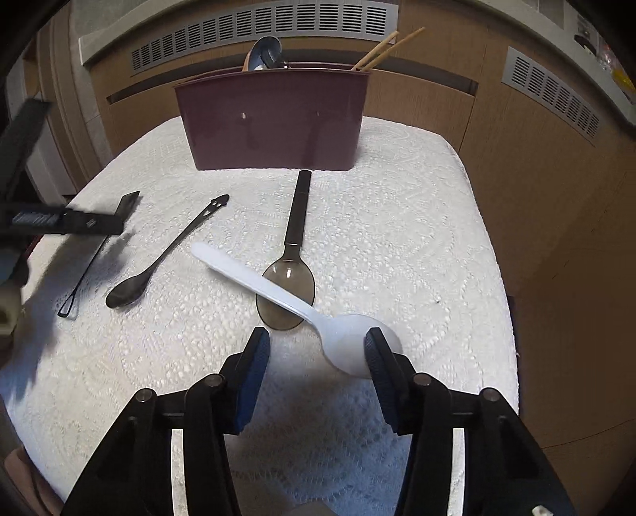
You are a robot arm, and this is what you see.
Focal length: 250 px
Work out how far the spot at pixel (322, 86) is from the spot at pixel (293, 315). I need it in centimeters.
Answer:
18.3 centimeters
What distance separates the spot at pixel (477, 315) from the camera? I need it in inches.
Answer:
5.5 inches
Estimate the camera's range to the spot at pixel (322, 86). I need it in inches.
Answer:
6.5 inches
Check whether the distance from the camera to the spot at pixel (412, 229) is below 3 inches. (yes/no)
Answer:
no
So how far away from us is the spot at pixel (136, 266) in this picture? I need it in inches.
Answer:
6.1 inches
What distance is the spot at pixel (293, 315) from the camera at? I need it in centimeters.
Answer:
13.4 centimeters
